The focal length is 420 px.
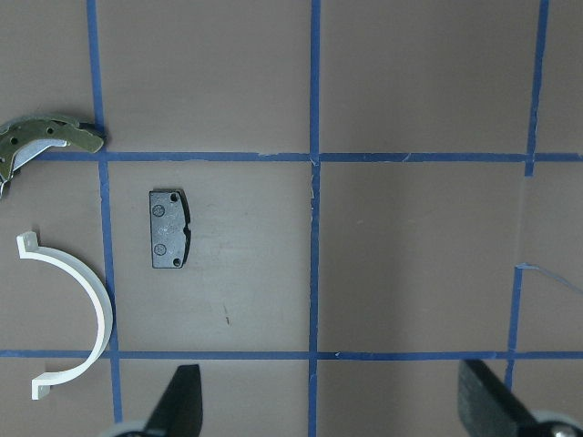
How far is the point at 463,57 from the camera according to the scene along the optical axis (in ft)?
1.500

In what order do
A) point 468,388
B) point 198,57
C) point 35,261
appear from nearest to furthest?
point 468,388
point 198,57
point 35,261

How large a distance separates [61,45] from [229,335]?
0.376m

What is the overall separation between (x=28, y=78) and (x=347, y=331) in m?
0.461

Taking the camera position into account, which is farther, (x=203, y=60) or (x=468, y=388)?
(x=203, y=60)

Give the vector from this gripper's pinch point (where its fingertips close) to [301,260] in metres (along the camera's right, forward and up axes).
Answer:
(-0.005, 0.333, 0.008)

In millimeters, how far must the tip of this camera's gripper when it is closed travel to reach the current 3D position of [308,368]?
376

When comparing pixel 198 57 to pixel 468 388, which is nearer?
pixel 468 388

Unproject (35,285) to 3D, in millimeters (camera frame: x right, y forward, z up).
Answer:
(-307, 497, -80)

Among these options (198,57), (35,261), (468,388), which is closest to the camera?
(468,388)

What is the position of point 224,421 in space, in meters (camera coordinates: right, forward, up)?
(-0.089, 0.526, -0.254)

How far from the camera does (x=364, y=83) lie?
46.1 cm

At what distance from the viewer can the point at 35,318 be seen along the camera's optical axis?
0.504 meters

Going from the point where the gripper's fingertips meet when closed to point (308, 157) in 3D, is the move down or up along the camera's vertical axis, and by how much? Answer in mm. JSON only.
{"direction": "up", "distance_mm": 127}

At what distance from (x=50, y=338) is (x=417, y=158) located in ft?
1.587

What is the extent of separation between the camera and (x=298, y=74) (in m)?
0.460

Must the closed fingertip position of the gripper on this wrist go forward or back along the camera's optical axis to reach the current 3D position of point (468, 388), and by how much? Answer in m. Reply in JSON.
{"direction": "back", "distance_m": 0.024}

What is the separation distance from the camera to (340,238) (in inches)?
19.26

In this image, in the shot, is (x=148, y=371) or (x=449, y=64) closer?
(x=449, y=64)

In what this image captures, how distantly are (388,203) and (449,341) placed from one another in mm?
187

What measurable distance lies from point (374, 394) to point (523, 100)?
385 millimetres

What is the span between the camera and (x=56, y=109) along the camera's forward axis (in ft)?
1.529

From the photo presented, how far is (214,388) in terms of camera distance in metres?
0.519

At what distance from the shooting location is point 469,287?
498 mm

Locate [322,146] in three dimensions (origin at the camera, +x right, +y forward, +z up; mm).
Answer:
(31, 472, 80)

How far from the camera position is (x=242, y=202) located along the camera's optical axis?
48.2 cm

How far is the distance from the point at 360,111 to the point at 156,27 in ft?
0.781
